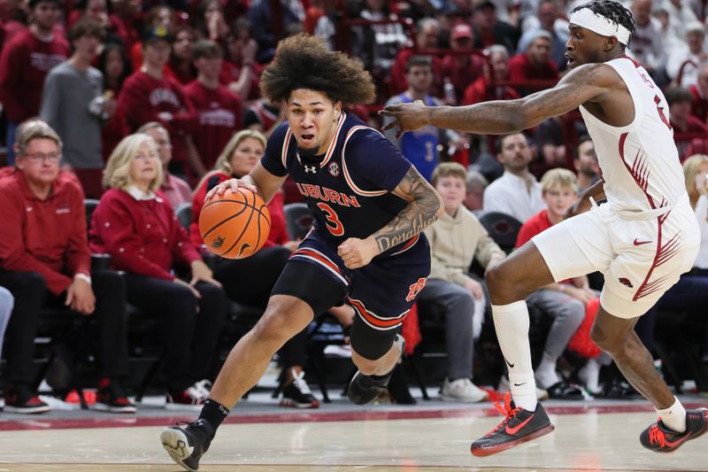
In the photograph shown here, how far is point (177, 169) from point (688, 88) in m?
7.41

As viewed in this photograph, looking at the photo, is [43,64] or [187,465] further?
[43,64]

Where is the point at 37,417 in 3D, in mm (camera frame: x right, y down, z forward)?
(-1814, 1040, 12105)

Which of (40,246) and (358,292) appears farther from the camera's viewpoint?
(40,246)

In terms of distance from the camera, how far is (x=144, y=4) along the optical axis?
23.5 meters

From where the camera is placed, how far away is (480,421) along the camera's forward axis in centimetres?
1209

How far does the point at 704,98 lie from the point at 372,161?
15.2 metres

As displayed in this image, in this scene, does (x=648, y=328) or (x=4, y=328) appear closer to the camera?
(x=4, y=328)

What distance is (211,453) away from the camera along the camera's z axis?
9214mm

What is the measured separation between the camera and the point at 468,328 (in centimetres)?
1458

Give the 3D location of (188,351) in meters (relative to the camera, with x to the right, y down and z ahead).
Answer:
(-1.06, 0.74, 13.58)

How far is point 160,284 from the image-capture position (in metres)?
13.5

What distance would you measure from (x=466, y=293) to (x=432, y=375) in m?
1.52

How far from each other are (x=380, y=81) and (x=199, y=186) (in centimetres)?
864

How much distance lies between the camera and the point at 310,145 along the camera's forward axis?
8.81 m

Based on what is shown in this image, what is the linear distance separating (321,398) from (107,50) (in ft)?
16.5

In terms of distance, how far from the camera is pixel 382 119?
67.4 feet

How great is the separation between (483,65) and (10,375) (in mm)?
11818

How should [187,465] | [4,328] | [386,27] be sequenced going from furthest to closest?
[386,27], [4,328], [187,465]

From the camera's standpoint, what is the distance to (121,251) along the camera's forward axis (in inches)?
536

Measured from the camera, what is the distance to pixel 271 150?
9.53 m

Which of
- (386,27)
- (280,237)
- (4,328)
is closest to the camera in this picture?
(4,328)

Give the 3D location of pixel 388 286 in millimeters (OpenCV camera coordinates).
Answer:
(153, 227, 9489)
